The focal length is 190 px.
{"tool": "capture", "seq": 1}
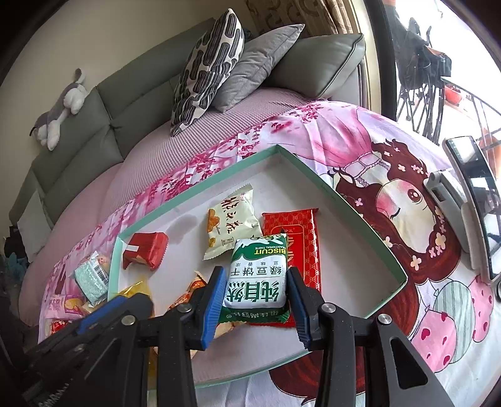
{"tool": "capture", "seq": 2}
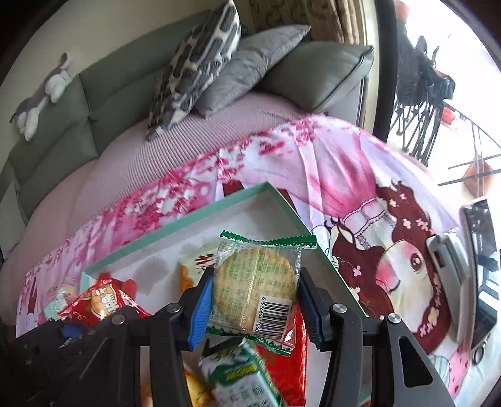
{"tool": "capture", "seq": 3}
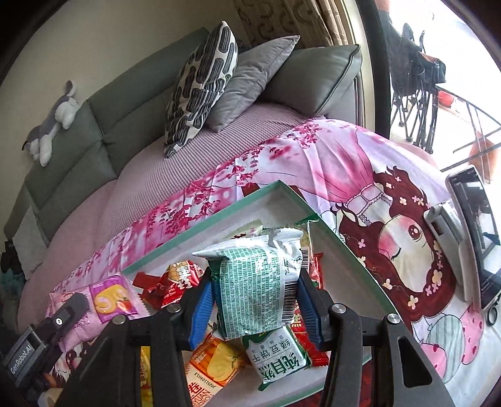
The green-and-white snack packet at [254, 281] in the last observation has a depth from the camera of 0.103 meters.
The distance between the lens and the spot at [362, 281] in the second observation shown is 0.153 meters.
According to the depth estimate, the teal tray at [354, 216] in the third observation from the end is 0.152 meters from the camera.
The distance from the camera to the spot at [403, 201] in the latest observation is 0.199 meters.
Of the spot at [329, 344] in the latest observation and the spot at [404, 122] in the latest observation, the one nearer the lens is the spot at [329, 344] in the latest observation.
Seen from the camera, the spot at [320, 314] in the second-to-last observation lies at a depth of 0.073 meters.
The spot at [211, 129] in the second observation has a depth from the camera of 0.383 meters.
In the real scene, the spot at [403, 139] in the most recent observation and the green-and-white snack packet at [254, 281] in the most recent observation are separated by 1.428 meters, point to point.
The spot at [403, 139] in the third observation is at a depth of 0.925 meters.
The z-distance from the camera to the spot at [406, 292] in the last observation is 0.137 meters.
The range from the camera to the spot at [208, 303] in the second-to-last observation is 0.097 meters.
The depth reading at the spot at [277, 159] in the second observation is 0.283 meters.
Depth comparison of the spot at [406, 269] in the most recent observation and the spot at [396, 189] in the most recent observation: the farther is the spot at [396, 189] in the most recent observation.
